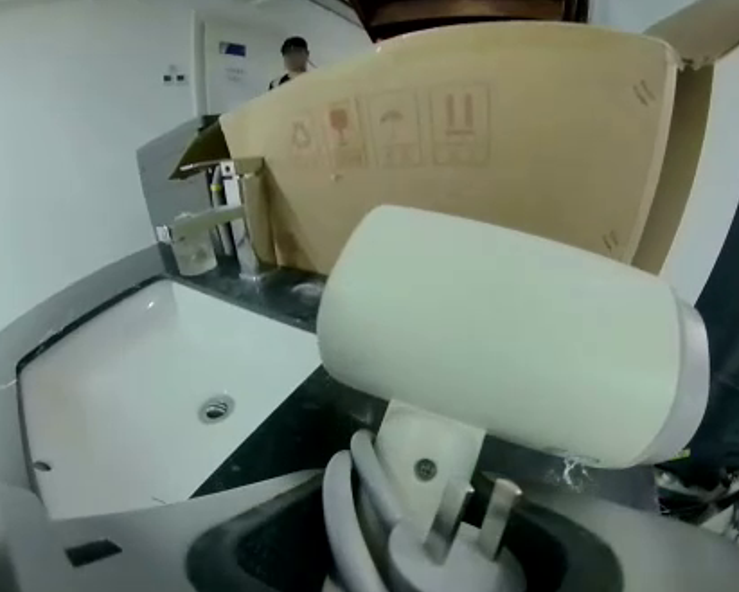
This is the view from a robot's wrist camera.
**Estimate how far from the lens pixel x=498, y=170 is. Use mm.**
215

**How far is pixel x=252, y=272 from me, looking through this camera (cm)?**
41.7

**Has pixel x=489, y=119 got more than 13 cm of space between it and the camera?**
yes

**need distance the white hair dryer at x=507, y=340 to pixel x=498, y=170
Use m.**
0.213

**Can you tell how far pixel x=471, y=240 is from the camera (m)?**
0.072

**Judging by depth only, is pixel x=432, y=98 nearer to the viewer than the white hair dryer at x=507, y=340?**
no

